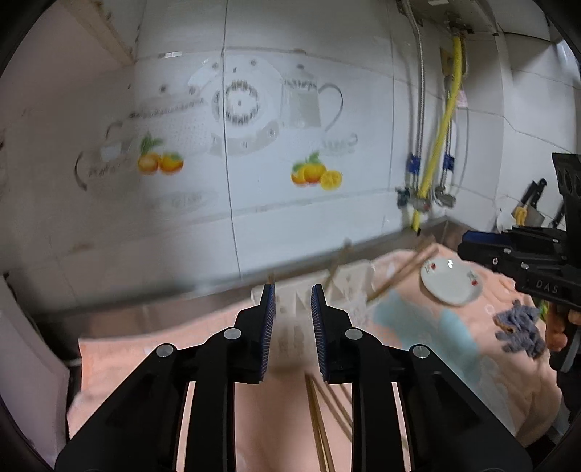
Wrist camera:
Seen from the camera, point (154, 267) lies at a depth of 30.2 cm.
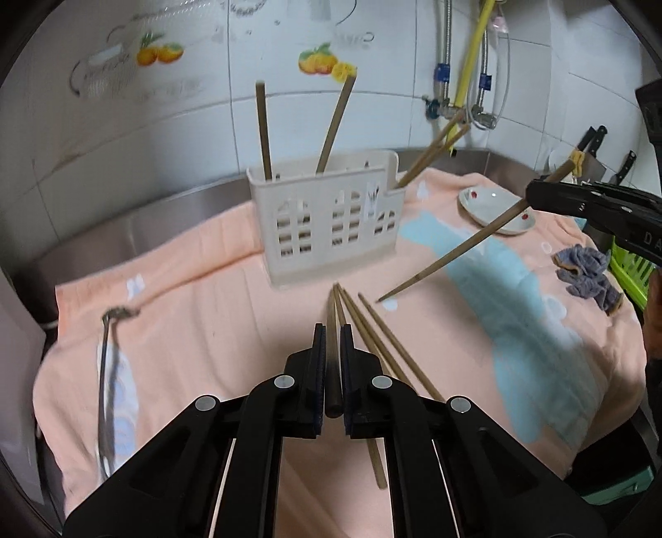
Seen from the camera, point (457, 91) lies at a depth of 41.2 cm.
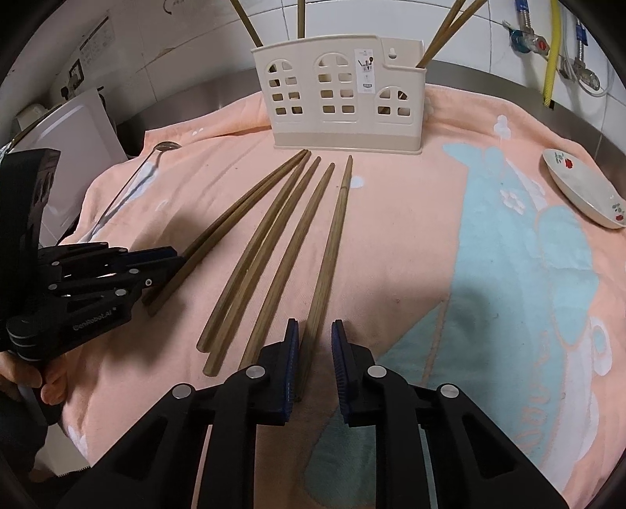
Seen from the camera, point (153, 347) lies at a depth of 13.4 cm.
